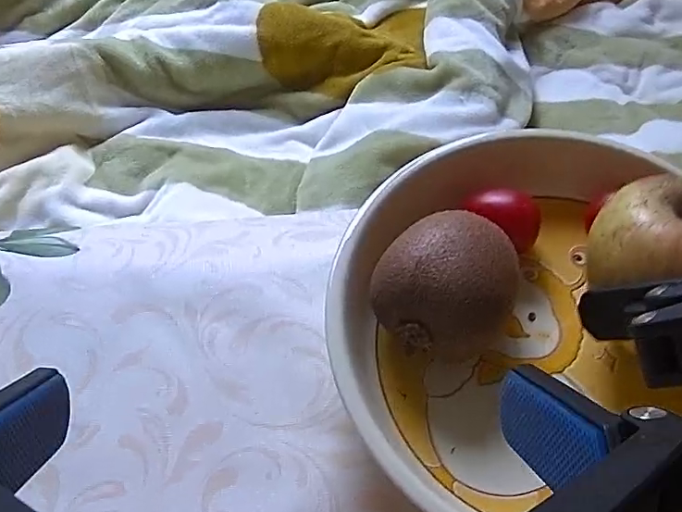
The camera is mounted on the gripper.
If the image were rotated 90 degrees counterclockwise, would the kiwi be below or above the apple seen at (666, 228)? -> Below
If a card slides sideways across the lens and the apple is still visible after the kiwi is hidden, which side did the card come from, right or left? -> Left
